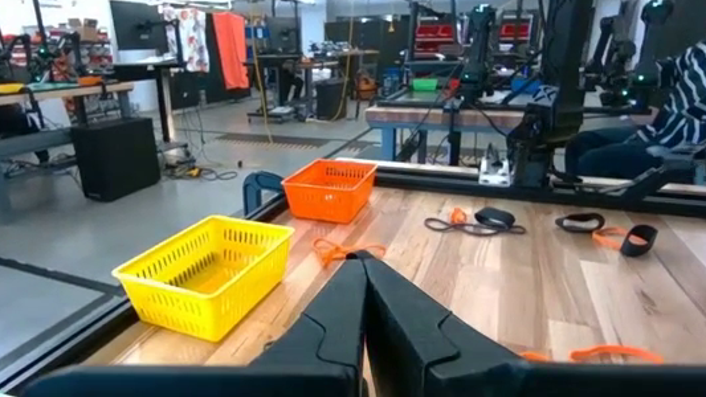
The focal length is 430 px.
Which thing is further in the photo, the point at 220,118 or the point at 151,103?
the point at 220,118

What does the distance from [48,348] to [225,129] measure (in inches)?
213.60

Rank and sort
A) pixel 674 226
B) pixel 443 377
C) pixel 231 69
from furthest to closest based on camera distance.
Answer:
1. pixel 231 69
2. pixel 674 226
3. pixel 443 377

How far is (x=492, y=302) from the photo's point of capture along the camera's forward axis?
437 millimetres

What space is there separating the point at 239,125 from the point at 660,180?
213.65 inches

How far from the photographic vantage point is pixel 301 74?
5.420 m

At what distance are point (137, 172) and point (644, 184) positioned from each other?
3.569m

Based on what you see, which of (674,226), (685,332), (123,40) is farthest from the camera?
(123,40)

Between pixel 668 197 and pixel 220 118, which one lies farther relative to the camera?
pixel 220 118

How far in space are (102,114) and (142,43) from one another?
0.796 meters

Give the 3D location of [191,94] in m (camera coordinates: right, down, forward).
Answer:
(-2.072, -1.330, 5.381)

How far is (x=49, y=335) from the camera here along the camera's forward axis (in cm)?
168.1

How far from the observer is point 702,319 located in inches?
16.27

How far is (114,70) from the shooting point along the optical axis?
358.3 centimetres

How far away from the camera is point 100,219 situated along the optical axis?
289.7 cm

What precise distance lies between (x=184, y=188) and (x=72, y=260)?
4.353 ft

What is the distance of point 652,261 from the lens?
0.523 metres

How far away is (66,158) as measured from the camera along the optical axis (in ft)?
11.741

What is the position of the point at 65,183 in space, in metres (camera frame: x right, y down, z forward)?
(-2.535, -0.136, 3.611)

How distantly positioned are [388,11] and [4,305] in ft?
15.262

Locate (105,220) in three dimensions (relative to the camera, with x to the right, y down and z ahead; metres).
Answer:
(-1.727, 0.151, 2.873)

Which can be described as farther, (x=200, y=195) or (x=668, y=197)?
(x=200, y=195)

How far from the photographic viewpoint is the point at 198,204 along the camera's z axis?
3207 mm
